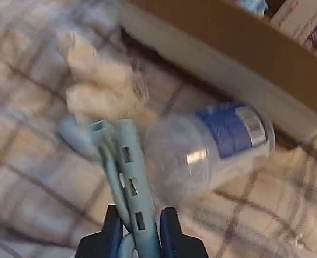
(1) Report the depth value at point x=304, y=203.
A. 3.8 cm B. 11.9 cm C. 21.1 cm D. 6.8 cm
Solution: C
(2) Point x=19, y=238 to point x=32, y=28, how far?
A. 39.2 cm B. 6.8 cm C. 21.9 cm D. 12.2 cm
Solution: C
(3) How far away does point x=75, y=98 sit from the point where this was shot?
A. 10.1 cm B. 7.0 cm C. 14.4 cm D. 20.7 cm
Solution: D
(4) please estimate depth for point x=155, y=254
A. 9.6 cm B. 6.4 cm C. 14.6 cm
Solution: A
(5) If you measured from the camera, how much farther would point x=49, y=52 be than point x=19, y=238?
A. 40.0 cm B. 8.5 cm C. 3.9 cm D. 18.4 cm
Solution: B
(6) distance from camera to point x=32, y=28?
A. 14.1 cm B. 26.2 cm C. 7.5 cm
Solution: B
(7) Report the depth value at point x=283, y=156.
A. 24.0 cm B. 6.3 cm C. 12.3 cm D. 46.6 cm
Solution: A
